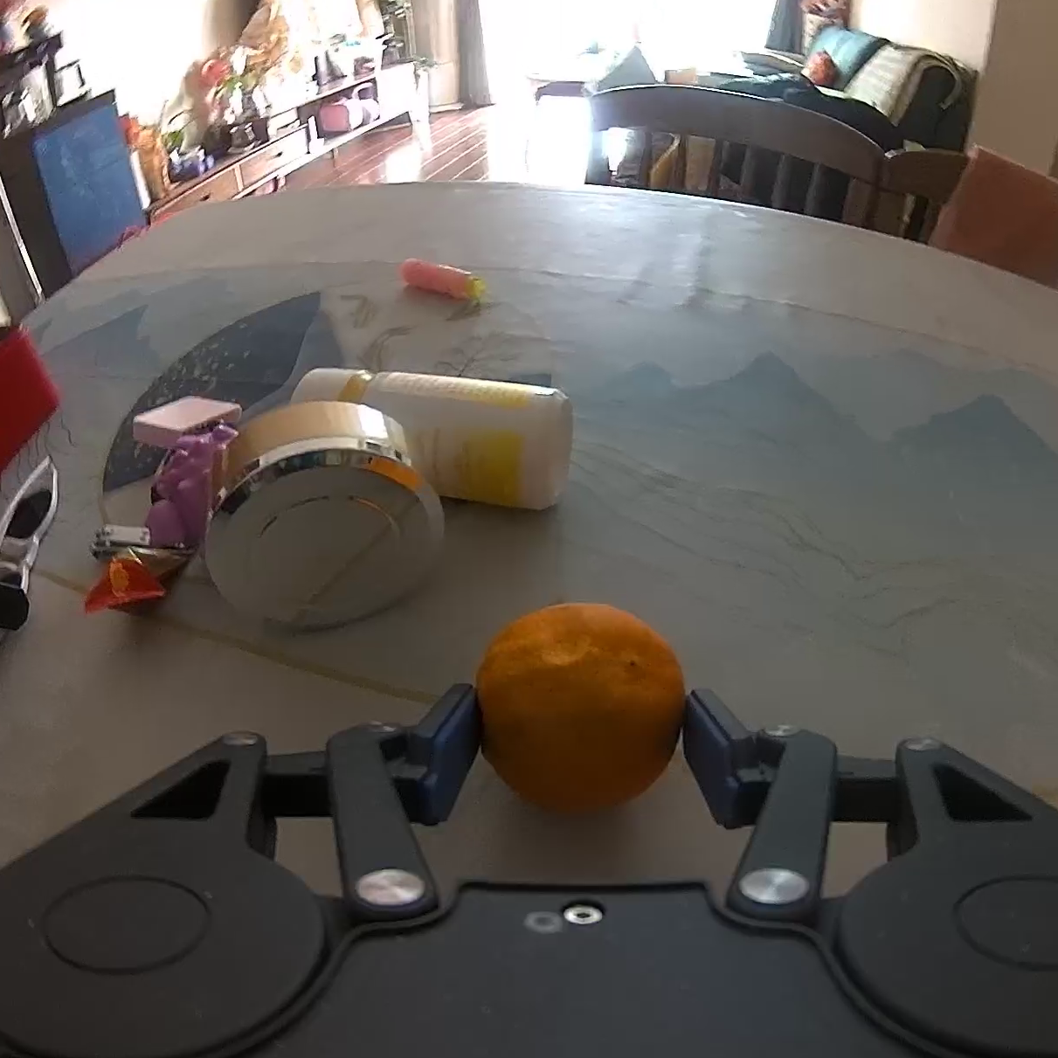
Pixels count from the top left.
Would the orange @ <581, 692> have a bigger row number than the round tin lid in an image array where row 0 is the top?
Yes.
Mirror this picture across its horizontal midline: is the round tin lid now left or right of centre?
Left.
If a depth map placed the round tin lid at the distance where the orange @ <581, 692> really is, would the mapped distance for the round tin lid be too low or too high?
Too low.
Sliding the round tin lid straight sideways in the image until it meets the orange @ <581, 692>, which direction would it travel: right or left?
Right.
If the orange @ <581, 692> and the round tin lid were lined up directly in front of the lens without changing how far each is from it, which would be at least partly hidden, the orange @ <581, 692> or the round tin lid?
The round tin lid.
